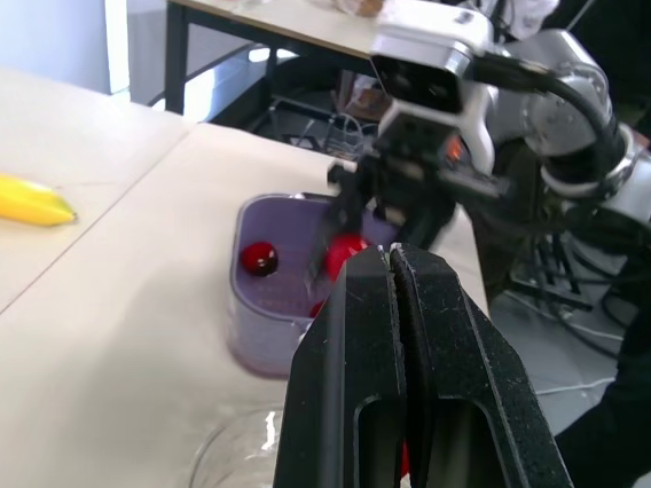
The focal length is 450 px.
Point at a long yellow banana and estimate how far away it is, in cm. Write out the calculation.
Position in the image: (9, 197)
Opposite edges: (21, 220), (30, 182)
Apparent size = √((30 - 21)² + (220 - 182)²) = 39 px
True size ≈ 3.5 cm
Depth = focal length × true size / apparent size = 450 × 3.5 / 39 = 40.4 cm
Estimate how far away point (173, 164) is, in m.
0.53
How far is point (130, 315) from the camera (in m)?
0.34
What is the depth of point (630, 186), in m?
0.32
